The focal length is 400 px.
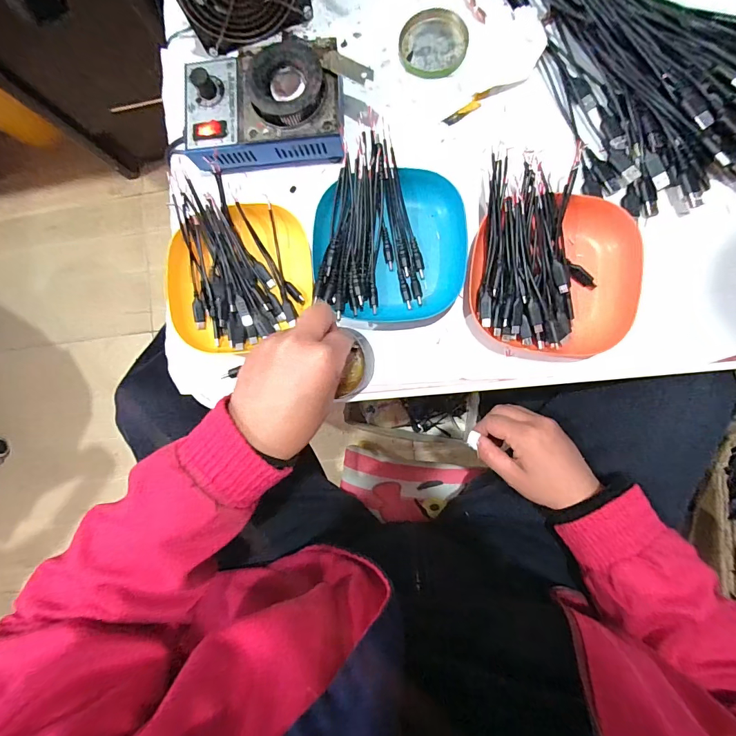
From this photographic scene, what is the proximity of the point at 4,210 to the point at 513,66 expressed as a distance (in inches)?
53.47

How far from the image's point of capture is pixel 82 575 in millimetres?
264

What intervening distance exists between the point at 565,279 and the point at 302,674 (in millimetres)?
348

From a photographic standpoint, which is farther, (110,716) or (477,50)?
(477,50)

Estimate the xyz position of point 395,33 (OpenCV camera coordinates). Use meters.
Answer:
(0.028, -0.340, 0.406)

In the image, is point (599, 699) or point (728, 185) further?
point (728, 185)

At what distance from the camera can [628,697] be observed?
20.9 centimetres

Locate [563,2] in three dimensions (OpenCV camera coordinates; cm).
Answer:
(18.1, -33.9, 36.9)

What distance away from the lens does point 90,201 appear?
0.975m

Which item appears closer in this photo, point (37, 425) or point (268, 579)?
point (268, 579)

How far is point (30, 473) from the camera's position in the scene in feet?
3.411

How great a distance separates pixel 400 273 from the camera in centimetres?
38.0

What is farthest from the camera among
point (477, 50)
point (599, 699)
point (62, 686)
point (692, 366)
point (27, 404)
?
point (27, 404)

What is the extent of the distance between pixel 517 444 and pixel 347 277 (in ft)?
0.736

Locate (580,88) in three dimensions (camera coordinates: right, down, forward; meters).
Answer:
(0.201, -0.265, 0.378)

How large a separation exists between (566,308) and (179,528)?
350 millimetres

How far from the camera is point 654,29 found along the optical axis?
35.0 centimetres

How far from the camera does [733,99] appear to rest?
1.096 feet

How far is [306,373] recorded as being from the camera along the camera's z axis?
0.879ft

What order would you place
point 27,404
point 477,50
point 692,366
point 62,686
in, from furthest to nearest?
1. point 27,404
2. point 477,50
3. point 692,366
4. point 62,686

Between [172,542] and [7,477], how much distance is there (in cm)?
112.8

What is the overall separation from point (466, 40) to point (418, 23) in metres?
0.051

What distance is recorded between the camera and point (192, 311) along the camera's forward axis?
0.390 meters
